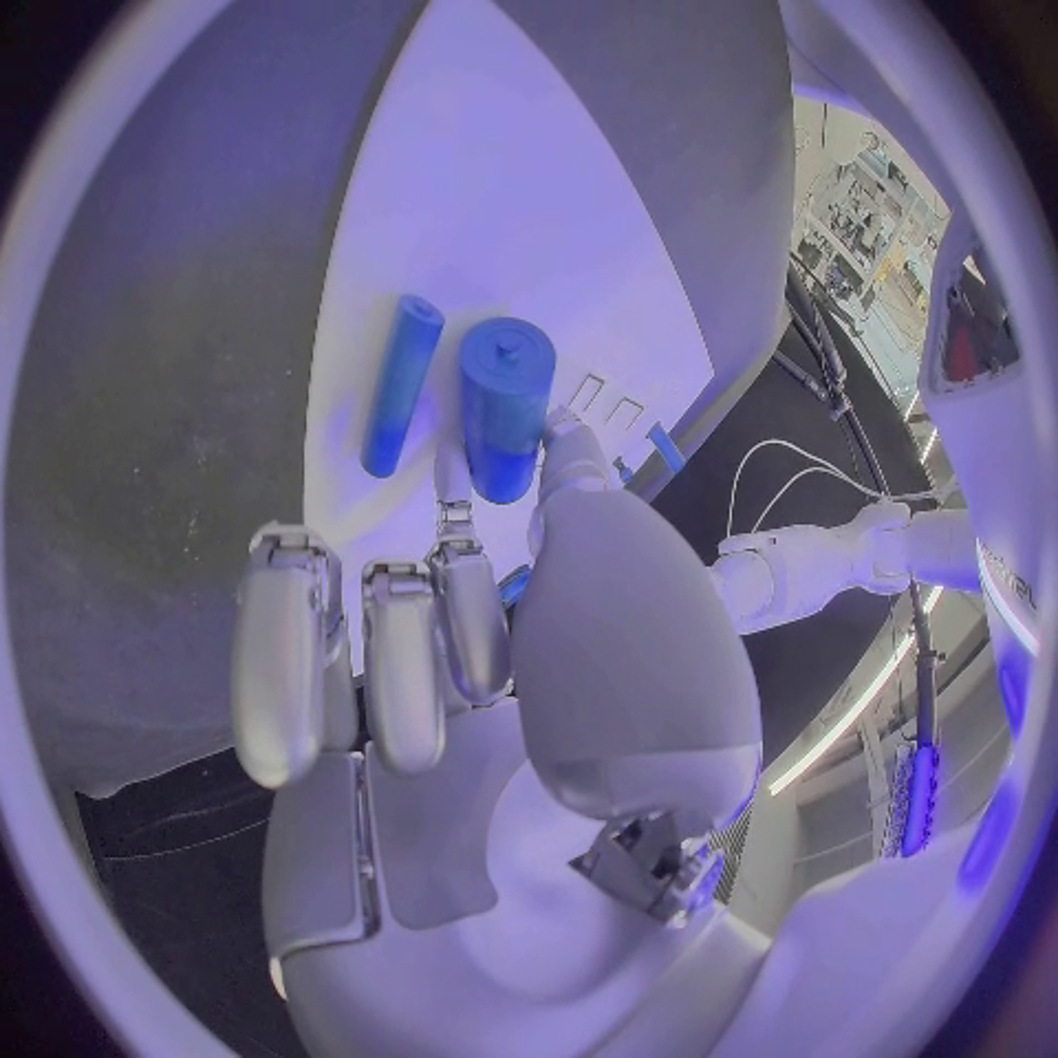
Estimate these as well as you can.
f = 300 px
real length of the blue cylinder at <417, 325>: 0.048 meters.
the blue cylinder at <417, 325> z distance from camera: 0.070 meters.
